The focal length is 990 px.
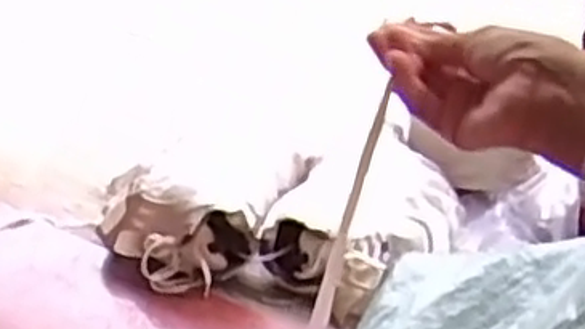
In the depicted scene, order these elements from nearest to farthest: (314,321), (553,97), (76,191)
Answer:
(553,97) < (314,321) < (76,191)

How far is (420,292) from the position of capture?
1.202 meters

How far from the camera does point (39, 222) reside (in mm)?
1473

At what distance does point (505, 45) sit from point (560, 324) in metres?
0.579

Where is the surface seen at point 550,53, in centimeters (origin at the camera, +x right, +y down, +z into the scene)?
(13.1, -5.7, 51.3)

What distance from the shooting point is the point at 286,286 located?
4.405 feet

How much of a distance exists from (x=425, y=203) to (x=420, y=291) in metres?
0.185

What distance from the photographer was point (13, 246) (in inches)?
55.71

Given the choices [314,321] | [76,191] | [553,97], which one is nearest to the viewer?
[553,97]

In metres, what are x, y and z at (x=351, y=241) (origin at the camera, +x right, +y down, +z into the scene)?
(0.077, 0.100, 1.302)

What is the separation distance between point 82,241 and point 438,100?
923 millimetres

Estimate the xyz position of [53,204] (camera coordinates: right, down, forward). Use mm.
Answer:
(-386, 65, 1578)

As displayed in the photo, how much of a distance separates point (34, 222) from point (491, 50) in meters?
1.066

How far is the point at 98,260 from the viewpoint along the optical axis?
1394 mm

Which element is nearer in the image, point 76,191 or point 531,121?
point 531,121

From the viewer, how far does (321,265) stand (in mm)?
1329

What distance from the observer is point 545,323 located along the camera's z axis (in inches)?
41.61

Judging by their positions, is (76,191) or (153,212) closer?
(153,212)

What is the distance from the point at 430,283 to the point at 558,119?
73.0cm

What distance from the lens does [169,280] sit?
1.316m

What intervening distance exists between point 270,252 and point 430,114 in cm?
76.3

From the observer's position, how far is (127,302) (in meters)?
1.327
